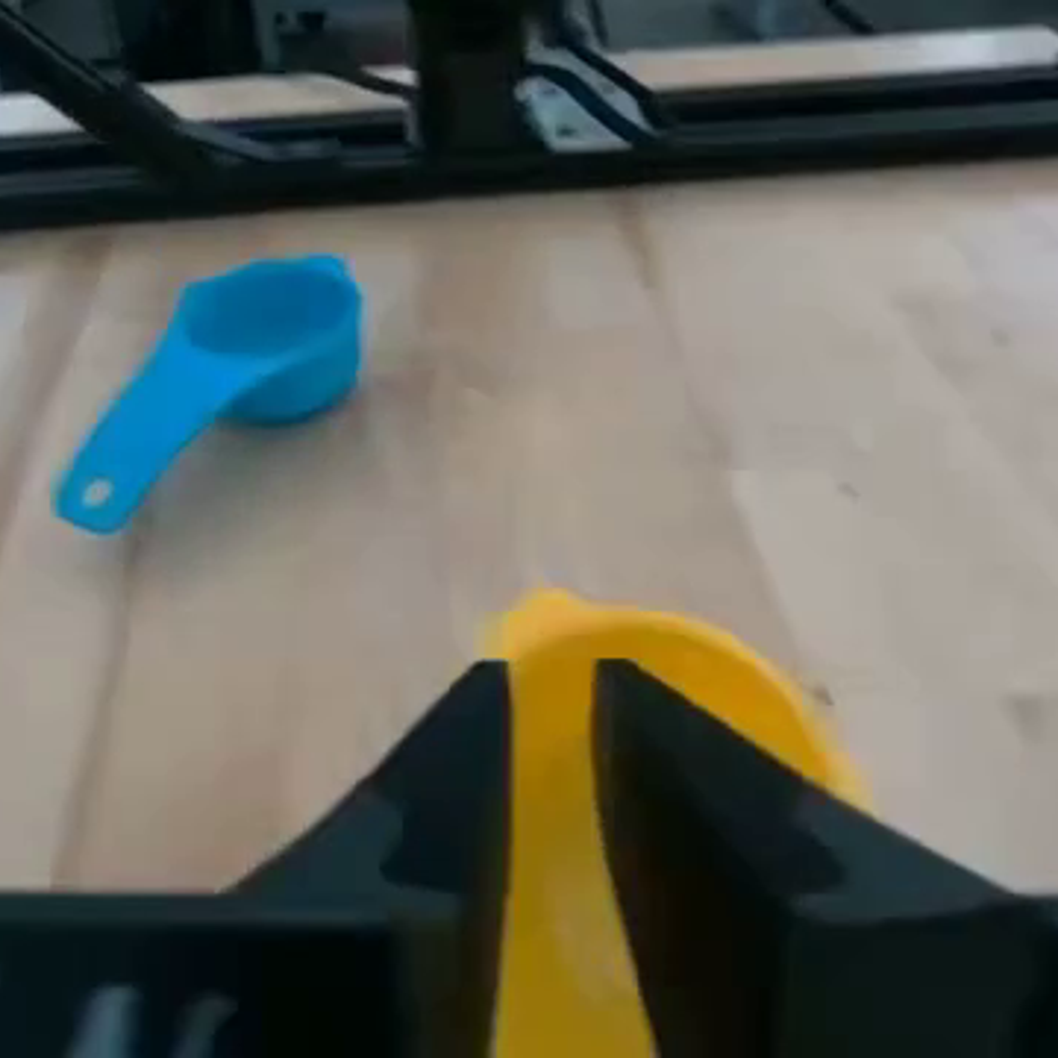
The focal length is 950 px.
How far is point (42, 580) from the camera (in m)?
0.29
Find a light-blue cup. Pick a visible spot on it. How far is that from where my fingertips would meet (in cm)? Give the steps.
Where the fingertips would meet: at (545, 697), depth ≈ 10.9 cm
Light-blue cup: at (251, 365), depth ≈ 30.4 cm
Ahead = object depth - fingertip depth = 30.4 - 10.9 = 19.5 cm
Right of the fingertips ≈ -7.5 cm
Down from the fingertips ≈ -7.3 cm
Total distance = √(ahead² + right² + down²) = √(19.5² + (-7.5)² + (-7.3)²) = 22.1 cm
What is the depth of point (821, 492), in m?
0.30
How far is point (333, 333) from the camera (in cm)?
31.9
